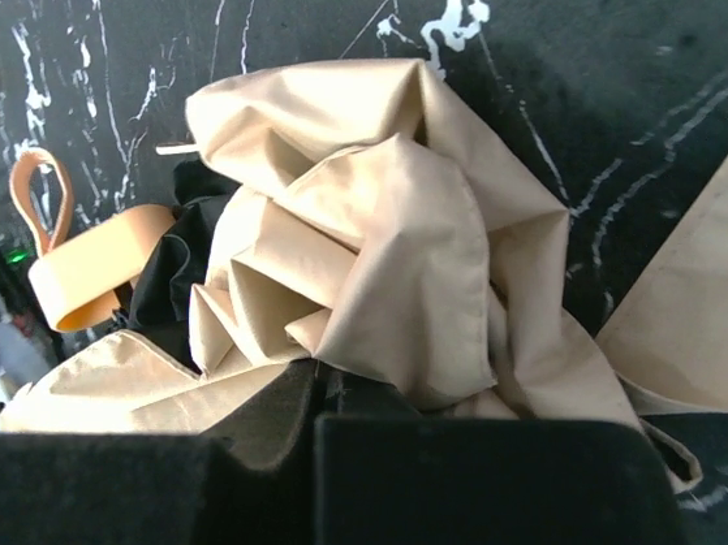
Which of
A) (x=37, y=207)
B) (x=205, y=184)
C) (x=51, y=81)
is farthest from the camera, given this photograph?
(x=37, y=207)

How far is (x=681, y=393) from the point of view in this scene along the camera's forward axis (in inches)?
3.74

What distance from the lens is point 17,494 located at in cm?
3.1

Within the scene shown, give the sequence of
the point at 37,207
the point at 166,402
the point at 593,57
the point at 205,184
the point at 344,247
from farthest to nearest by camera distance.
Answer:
the point at 37,207
the point at 205,184
the point at 166,402
the point at 344,247
the point at 593,57

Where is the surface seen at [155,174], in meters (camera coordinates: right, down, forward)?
(-0.076, -0.036, 0.205)

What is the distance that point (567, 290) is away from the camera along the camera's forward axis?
0.346ft

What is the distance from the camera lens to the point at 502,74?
9.6cm

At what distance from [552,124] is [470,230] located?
23 millimetres

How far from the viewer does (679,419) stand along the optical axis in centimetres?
10.1

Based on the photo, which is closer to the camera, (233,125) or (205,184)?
(233,125)

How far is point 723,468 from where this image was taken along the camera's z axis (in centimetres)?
9.9

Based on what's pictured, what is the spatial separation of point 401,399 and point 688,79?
0.207 ft

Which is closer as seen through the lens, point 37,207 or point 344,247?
point 344,247

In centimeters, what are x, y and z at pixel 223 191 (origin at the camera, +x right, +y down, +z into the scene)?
(-4.3, -2.5, 17.2)

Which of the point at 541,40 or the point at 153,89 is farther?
the point at 153,89

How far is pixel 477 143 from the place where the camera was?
93 mm

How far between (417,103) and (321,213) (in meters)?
0.027

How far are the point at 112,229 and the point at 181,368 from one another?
0.065 meters

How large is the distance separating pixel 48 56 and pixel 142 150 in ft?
0.222

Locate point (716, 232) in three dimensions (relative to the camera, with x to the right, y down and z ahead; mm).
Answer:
(52, -6, 83)

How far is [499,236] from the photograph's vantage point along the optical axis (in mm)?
102

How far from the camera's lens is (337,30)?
11.6cm

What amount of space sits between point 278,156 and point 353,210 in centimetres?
2.0
